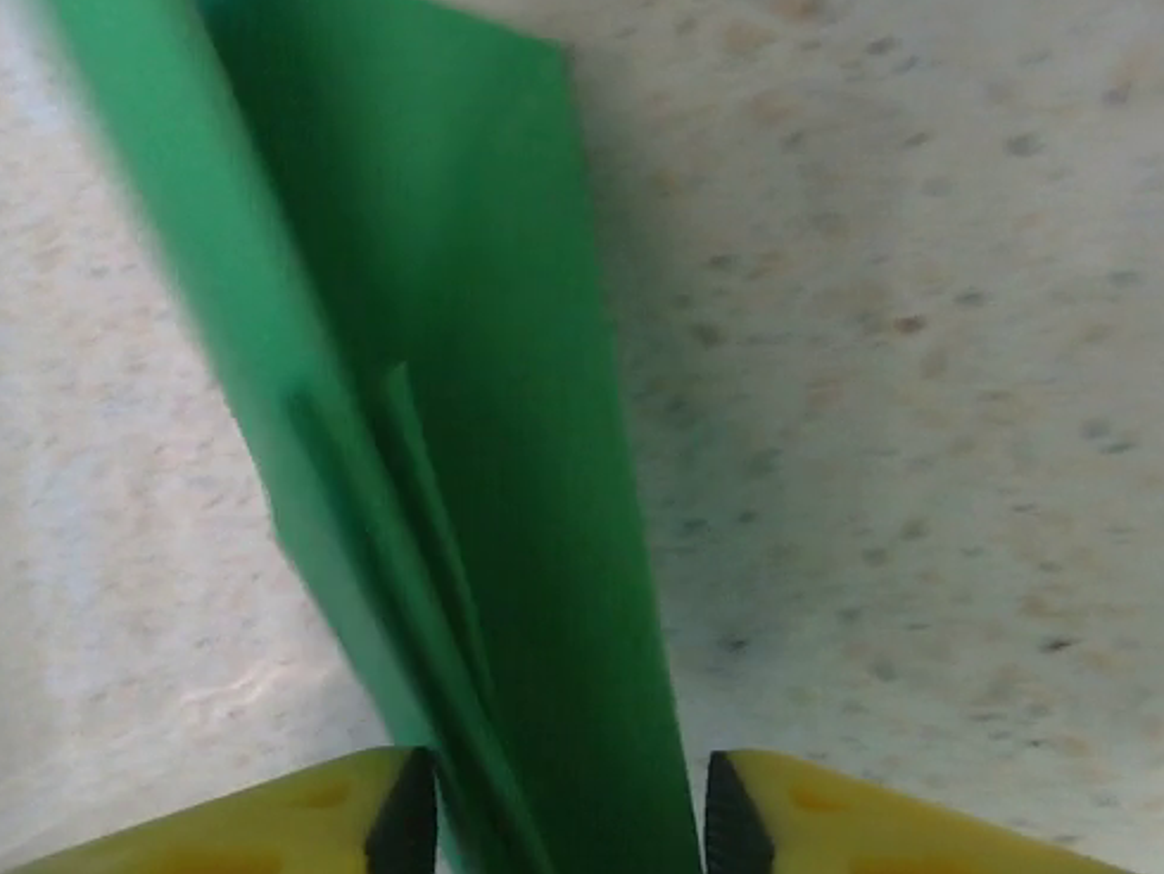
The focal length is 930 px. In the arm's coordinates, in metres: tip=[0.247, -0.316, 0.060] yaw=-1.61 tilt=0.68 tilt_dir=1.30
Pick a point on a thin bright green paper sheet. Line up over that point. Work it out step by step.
Thin bright green paper sheet: at (352, 172)
Spot straight below the gripper: (790, 611)
Gap right in the picture ≈ -0.075 m
Gap up in the picture ≈ 0.057 m
Picture right, in the arm's axes = (cos(yaw), sin(yaw)) = (cos(-1.61), sin(-1.61)) = (-0.039, -0.999)
Picture up, in the arm's axes = (-sin(yaw), cos(yaw)) = (0.999, -0.039)
Move = gap right × picture right + gap up × picture up = -0.075 × (-0.039, -0.999) + 0.057 × (0.999, -0.039) = (0.060, 0.073) m
Goal = tip + move = (0.247, -0.316) + (0.060, 0.073) = (0.307, -0.243) m
Length of the move = √(0.060² + 0.073²) = 0.094 m
Lined up before moving (within 0.02 m)? 0.094 ≥ 0.02, so no
